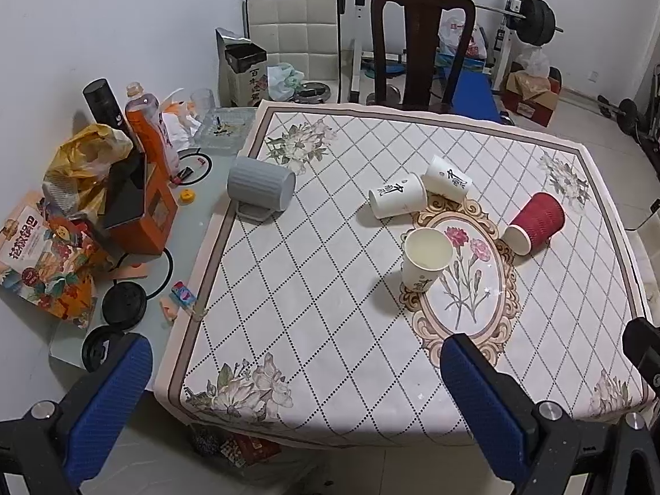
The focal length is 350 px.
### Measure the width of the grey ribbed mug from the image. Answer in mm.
117

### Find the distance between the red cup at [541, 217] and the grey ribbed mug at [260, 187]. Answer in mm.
498

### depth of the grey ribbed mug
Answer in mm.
591

